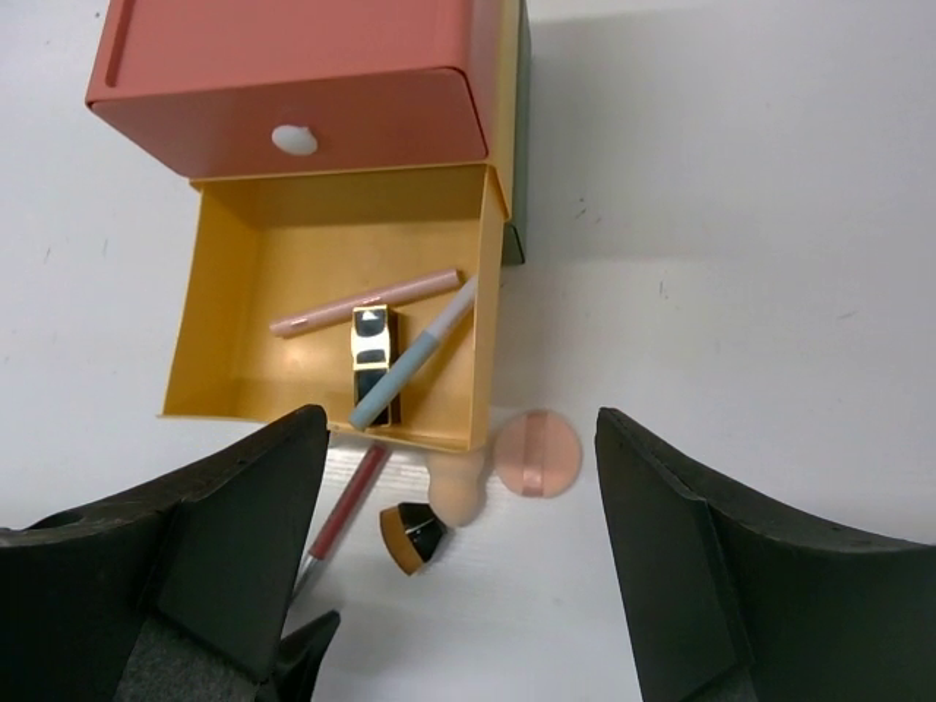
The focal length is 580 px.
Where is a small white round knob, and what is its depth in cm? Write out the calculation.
Pixel: (294, 139)
Opposite edges: (272, 140), (316, 140)
Apparent size = 316 - 272 = 44 px
Real size ≈ 2.2 cm
Distance = focal length * real size / apparent size = 580 * 2.2 / 44 = 29.0 cm
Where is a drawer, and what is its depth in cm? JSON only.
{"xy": [290, 244], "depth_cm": 39.4}
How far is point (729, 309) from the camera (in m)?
0.402
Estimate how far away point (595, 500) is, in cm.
38.9
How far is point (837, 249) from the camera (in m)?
0.398
